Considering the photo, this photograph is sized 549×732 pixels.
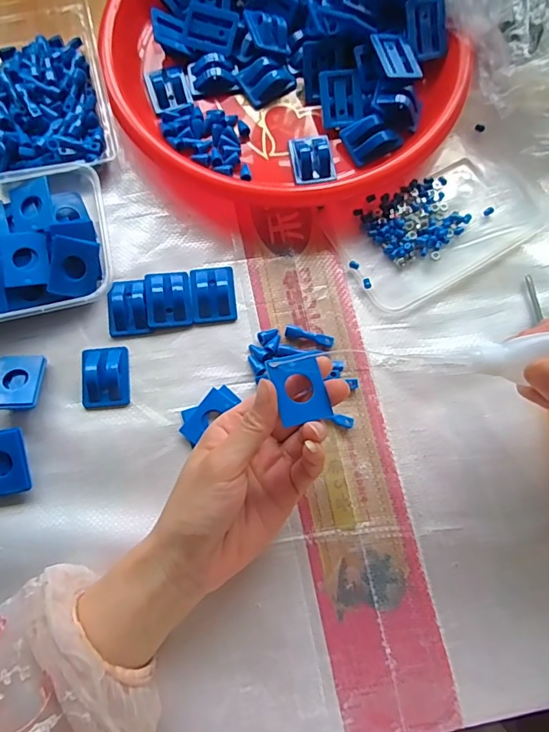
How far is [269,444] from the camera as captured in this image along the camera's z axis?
1.042 ft

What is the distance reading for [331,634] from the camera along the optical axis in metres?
0.32

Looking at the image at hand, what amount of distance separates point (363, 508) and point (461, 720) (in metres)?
0.14

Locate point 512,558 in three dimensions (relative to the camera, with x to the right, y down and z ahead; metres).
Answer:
(0.162, 0.132, 0.343)

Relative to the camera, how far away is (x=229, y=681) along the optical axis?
0.31 meters

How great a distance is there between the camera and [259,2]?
43.5 centimetres

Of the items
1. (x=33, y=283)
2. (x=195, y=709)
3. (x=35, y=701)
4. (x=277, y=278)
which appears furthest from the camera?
(x=277, y=278)

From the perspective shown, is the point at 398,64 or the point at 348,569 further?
the point at 398,64

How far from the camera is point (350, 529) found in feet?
1.11

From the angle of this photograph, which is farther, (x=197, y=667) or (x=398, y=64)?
(x=398, y=64)

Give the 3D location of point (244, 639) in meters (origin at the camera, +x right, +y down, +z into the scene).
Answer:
(-0.021, 0.179, 0.316)

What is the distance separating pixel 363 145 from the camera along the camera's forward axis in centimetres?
40.8

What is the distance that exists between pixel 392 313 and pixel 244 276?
0.12m

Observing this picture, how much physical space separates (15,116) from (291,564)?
0.41 meters

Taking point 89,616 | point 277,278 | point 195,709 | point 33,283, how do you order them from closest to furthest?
point 89,616, point 195,709, point 33,283, point 277,278

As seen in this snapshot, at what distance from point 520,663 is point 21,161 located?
511mm

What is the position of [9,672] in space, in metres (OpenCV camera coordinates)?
(-0.140, 0.161, 0.245)

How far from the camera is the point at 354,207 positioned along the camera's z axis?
1.314 feet

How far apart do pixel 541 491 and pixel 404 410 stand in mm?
111

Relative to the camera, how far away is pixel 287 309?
0.38 metres

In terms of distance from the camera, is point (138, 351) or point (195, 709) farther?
point (138, 351)

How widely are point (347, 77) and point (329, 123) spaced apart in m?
0.04

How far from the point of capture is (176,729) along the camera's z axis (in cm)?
29.9
